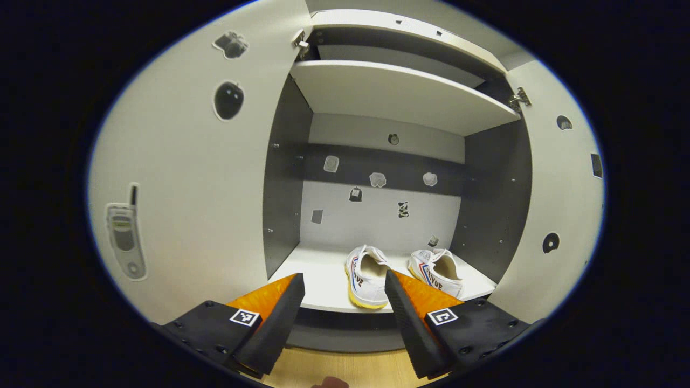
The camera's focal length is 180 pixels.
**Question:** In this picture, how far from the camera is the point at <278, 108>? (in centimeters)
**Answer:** Approximately 22.2 cm.

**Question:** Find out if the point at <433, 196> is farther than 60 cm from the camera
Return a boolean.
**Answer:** False

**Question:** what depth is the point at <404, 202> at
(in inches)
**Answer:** Maybe 18.2 in.

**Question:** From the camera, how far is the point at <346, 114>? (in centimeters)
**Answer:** It's about 42.1 cm away.

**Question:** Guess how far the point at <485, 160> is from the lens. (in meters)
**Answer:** Maybe 0.321 m.

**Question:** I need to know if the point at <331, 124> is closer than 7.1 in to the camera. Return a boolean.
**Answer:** False

